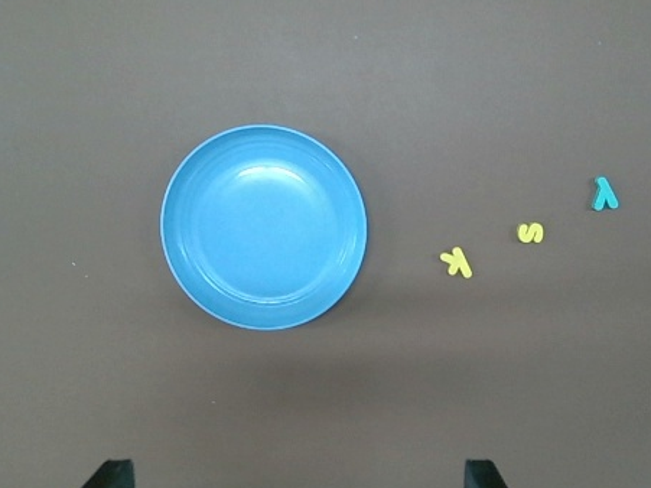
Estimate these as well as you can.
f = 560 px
To be level with the blue plate located at (263,207), the gripper must still advance 393 millimeters.
The end effector points straight at the blue plate located at (263,207) after shifting 62 millimeters left and 80 millimeters up.
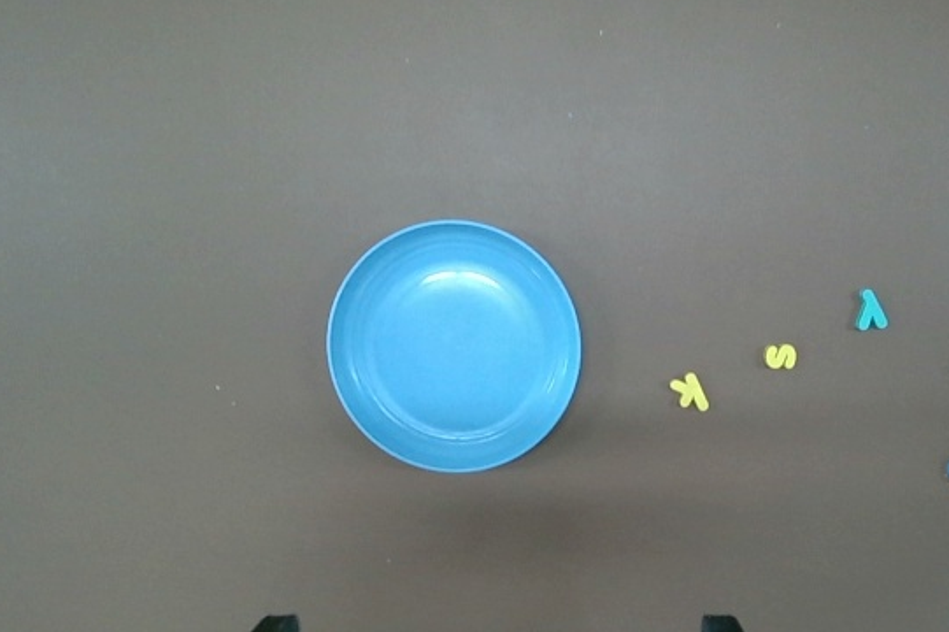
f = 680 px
To be level with the blue plate located at (453,343), the gripper must still advance 387 millimeters.
The end effector points straight at the blue plate located at (453,343) after shifting 64 millimeters left and 52 millimeters up.
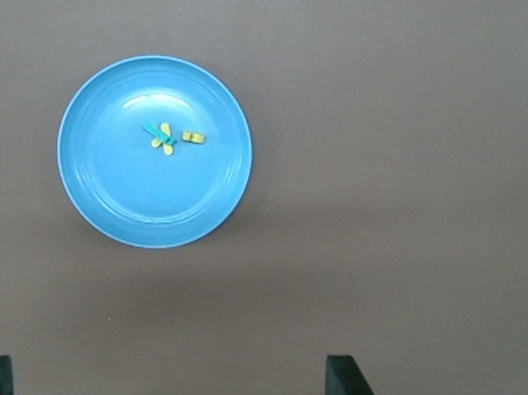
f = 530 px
To be level with the blue plate located at (147,198), the gripper must still advance 400 millimeters.
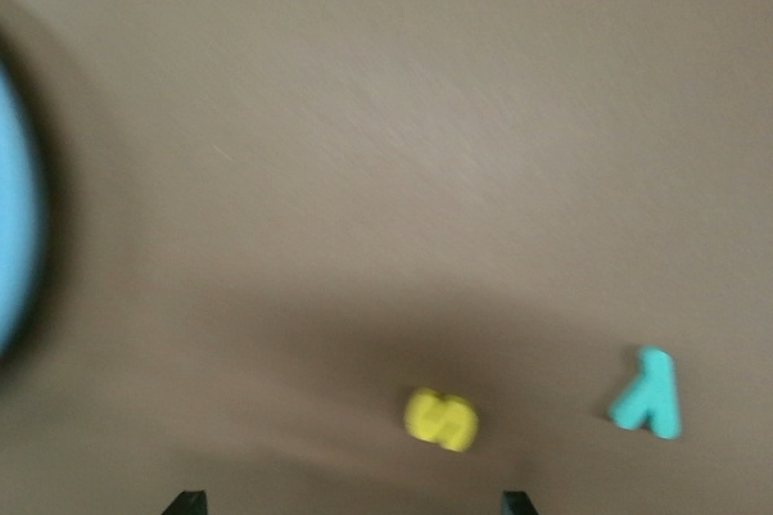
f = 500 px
To be level with the blue plate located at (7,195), the gripper must still advance 14 millimeters.
